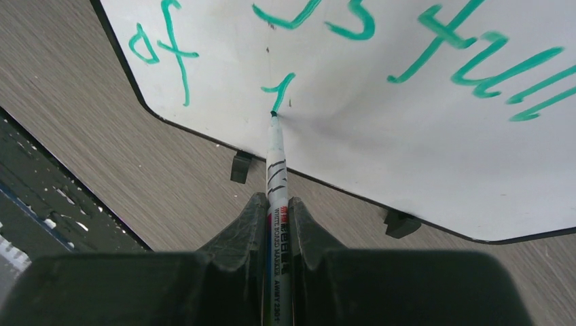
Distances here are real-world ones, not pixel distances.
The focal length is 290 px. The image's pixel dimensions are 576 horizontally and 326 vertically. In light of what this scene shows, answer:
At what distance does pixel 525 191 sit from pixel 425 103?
87mm

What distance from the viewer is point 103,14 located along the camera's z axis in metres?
0.149

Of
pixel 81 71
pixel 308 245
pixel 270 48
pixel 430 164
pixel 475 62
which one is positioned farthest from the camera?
pixel 81 71

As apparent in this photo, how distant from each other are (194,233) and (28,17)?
0.231 metres

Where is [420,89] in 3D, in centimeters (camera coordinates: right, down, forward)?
(5.7, -3.3, 12.3)

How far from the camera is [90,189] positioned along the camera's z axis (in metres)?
0.282

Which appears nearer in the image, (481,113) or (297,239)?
(297,239)

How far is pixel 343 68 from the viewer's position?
0.127m

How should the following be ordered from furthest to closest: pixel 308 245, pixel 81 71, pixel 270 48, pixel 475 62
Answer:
pixel 81 71
pixel 270 48
pixel 475 62
pixel 308 245

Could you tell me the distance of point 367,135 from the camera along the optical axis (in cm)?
16.3

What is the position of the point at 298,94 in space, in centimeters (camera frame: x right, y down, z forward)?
(0.7, -3.8, 15.2)

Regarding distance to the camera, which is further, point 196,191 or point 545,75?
point 196,191

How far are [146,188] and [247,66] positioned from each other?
0.187 metres

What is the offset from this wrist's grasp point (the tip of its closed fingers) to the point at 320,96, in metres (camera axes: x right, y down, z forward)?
(0.021, -0.054, -0.002)

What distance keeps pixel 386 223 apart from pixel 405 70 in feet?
0.596

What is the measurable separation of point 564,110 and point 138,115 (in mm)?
278

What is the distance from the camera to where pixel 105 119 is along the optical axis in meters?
0.261

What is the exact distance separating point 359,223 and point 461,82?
0.179 metres

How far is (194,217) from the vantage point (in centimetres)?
28.2

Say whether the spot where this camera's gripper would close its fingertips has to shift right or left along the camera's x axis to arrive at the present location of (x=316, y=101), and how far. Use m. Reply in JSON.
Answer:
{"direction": "right", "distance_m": 0.019}

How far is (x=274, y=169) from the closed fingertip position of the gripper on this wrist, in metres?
0.018

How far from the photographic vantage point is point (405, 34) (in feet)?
0.343

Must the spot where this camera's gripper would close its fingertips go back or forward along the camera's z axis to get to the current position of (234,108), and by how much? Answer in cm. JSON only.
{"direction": "forward", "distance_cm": 3.5}

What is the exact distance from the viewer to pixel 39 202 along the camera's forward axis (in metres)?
0.288

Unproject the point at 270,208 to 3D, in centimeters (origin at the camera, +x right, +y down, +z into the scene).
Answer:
(-0.6, 1.8, 12.8)

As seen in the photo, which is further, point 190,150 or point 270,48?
point 190,150

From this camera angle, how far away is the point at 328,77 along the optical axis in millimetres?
135
